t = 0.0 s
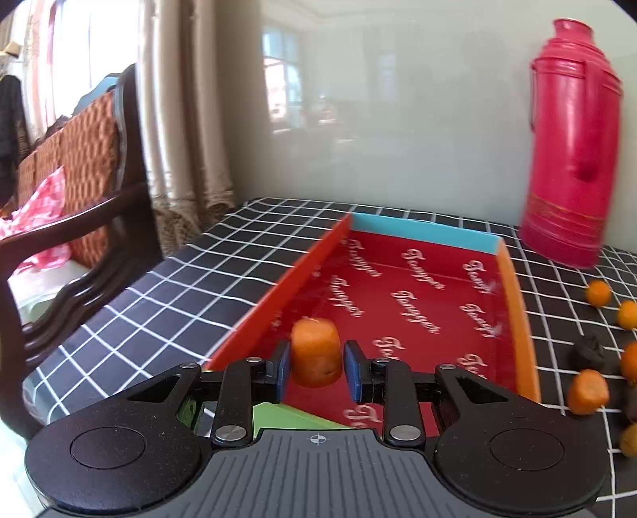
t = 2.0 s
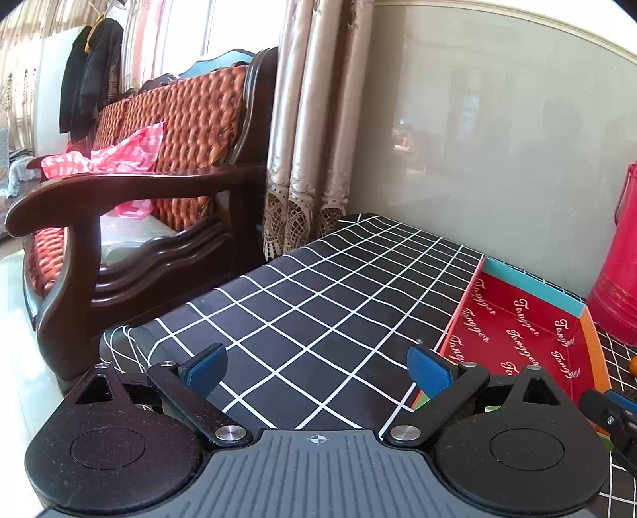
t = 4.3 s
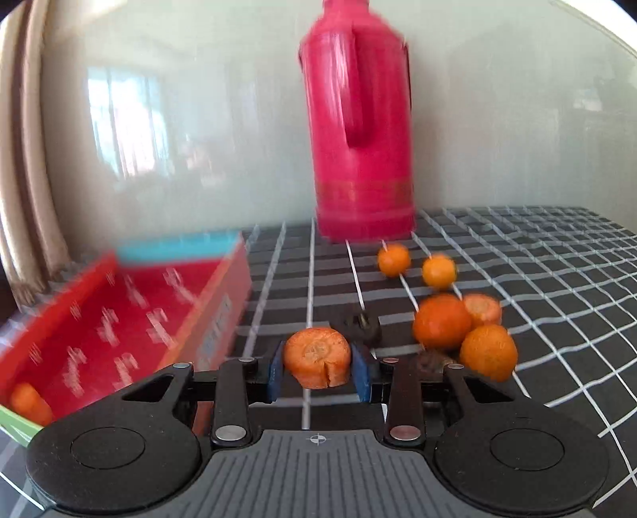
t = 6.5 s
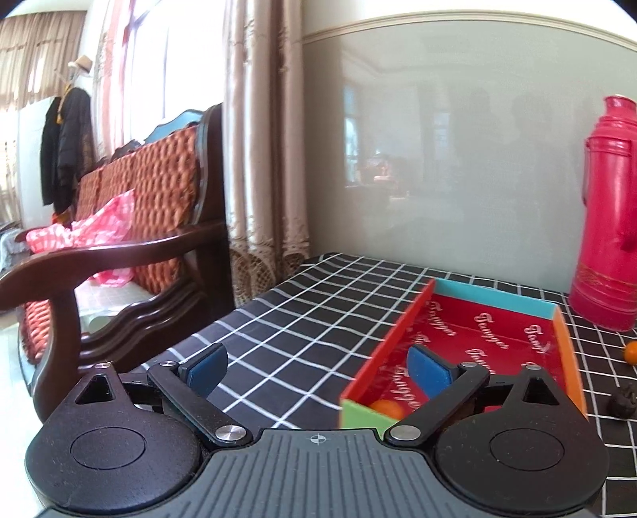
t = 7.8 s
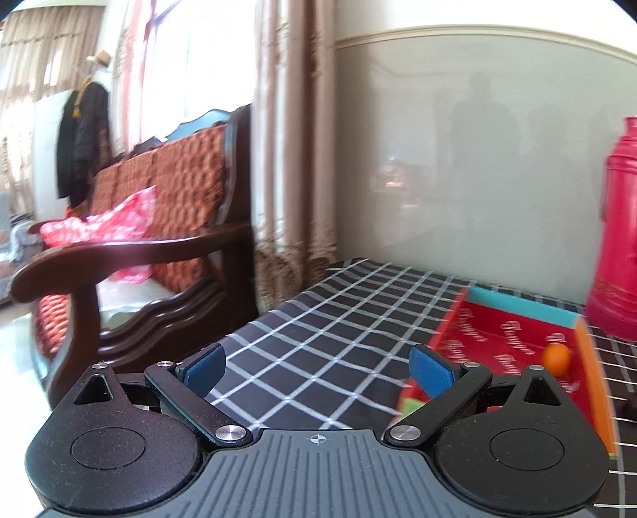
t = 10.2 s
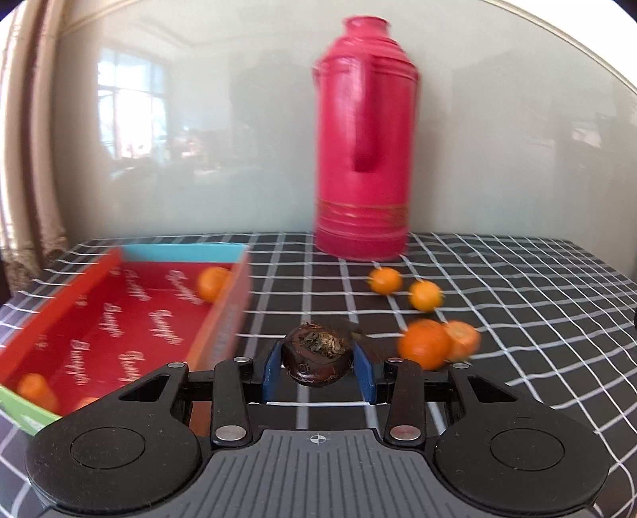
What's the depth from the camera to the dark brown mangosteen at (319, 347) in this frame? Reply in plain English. Somewhere near 128 mm.
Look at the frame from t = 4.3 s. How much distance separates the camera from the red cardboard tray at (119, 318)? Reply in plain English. Looks like 260 mm.
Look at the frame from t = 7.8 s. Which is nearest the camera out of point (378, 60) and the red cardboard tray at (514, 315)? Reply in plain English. The red cardboard tray at (514, 315).
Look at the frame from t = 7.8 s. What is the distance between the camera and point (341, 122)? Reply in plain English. 635 mm from the camera.
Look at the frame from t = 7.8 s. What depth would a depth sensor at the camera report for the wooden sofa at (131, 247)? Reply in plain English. The wooden sofa at (131, 247) sits about 452 mm away.
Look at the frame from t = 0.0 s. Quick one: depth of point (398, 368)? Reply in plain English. Estimated at 94 mm.
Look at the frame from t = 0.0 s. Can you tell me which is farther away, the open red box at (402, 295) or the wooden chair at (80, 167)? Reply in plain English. That would be the wooden chair.
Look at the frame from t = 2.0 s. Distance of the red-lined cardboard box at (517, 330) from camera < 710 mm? yes
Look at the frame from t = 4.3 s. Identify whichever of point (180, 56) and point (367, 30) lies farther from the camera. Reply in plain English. Point (180, 56) lies farther out.
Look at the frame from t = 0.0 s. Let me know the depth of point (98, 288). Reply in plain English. Around 534 mm.
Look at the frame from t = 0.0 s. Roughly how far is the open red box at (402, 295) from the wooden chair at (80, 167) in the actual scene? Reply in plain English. About 892 mm apart.
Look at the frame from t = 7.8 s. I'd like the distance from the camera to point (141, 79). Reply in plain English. Roughly 1254 mm.
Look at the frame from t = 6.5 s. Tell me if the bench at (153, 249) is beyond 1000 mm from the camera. no
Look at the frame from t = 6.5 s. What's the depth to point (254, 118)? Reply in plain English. The depth is 523 mm.
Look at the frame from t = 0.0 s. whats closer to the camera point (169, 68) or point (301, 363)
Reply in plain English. It looks like point (301, 363) is nearer.
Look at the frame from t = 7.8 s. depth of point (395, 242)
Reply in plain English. Its depth is about 636 mm.
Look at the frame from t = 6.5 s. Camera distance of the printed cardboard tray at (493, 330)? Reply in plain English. Around 311 mm.
